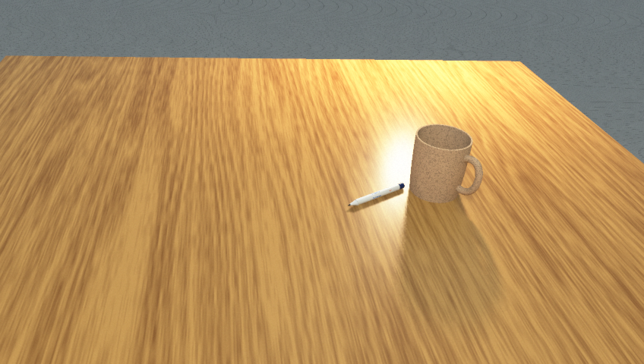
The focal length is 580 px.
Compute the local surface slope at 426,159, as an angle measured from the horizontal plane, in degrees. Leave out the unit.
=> 89
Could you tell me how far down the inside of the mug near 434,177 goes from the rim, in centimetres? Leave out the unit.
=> 8.4
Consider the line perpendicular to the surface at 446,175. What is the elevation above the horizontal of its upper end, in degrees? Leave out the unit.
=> 2
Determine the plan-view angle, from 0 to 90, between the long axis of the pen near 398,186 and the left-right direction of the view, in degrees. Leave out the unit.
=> 36
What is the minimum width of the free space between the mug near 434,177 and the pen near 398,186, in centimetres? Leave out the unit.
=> 0.8
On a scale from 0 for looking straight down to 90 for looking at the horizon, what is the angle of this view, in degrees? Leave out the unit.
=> 58
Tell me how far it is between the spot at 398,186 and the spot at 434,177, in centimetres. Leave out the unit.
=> 5.9
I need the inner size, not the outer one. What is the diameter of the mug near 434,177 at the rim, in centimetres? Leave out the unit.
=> 7.3
